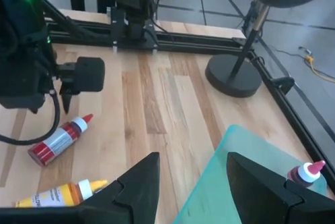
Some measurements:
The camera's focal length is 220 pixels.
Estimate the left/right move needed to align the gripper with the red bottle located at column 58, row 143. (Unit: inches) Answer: 7.7 in to the left
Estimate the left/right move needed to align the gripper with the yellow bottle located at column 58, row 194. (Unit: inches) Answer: 6.6 in to the left
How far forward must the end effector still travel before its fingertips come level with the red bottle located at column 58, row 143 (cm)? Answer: 21.9 cm
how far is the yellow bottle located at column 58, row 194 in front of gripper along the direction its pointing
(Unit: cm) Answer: 14.6 cm
